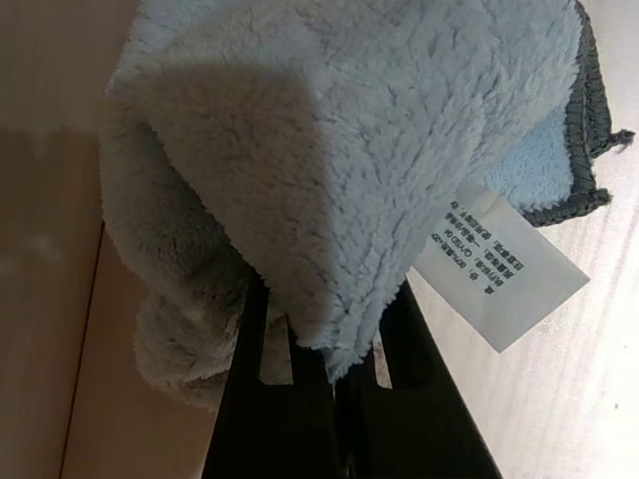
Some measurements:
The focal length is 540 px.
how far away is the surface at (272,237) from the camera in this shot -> approx. 87 mm
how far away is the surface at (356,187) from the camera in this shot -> approx. 83 mm
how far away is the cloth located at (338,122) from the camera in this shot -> approx. 82 mm
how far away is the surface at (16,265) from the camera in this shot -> approx. 166 mm
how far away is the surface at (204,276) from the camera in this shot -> approx. 105 mm
